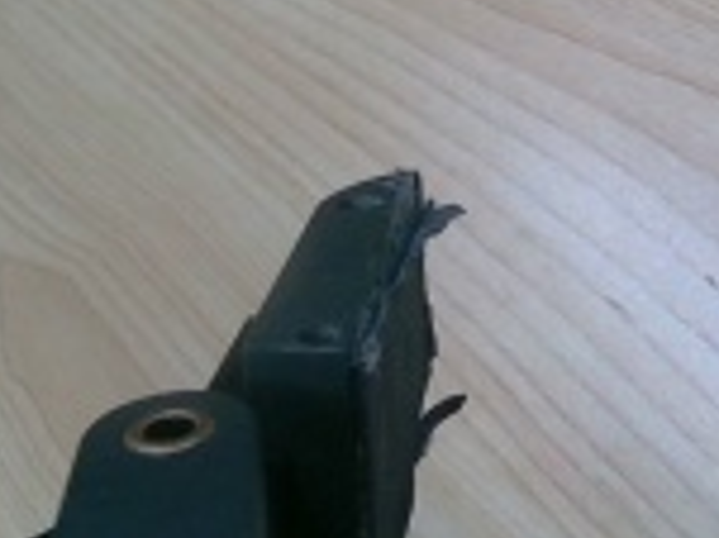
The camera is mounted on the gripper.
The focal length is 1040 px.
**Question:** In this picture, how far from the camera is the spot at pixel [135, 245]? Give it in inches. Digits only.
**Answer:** 9.6

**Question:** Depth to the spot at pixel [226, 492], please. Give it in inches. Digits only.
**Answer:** 2.7

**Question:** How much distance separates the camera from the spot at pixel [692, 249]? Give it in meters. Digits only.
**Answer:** 0.179

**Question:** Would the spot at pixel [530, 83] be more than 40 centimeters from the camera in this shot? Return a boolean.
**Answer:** false

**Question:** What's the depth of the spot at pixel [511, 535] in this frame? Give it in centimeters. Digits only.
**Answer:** 17.2

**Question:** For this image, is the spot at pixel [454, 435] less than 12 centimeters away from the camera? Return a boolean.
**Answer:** false

